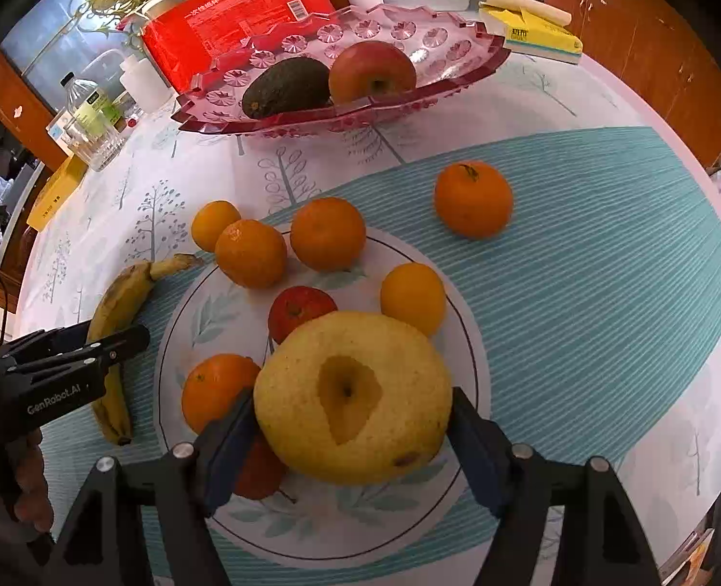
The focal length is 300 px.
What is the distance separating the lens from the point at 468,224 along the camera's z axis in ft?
0.466

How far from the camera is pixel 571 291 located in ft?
0.461

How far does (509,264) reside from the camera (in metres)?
0.153

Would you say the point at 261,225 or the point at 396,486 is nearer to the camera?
the point at 396,486

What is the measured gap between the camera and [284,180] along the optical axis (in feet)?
0.665

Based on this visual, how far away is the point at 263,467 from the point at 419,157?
210mm

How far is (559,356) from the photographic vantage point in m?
0.129

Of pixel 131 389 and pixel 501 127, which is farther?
pixel 501 127

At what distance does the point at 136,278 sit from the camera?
16.5 centimetres

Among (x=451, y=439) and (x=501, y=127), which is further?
(x=501, y=127)

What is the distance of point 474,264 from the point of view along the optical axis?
0.156 m

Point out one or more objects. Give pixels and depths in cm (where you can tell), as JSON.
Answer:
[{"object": "small red fruit", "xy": [300, 313]}, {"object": "yellow pear", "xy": [353, 400], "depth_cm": 9.0}, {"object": "pink glass dish", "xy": [452, 52]}, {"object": "avocado", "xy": [286, 89], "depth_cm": 17.9}, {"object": "red apple", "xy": [373, 72], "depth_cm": 16.2}]

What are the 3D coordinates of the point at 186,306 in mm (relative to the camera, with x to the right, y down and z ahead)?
(-118, 8, 175)

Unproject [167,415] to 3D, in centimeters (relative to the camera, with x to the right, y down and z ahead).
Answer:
(-12.4, 7.7, 14.8)

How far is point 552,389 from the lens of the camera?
12.3 cm

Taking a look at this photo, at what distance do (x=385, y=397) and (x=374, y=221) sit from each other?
118 mm

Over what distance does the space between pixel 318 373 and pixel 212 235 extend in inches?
5.00

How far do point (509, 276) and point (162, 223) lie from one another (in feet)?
0.886
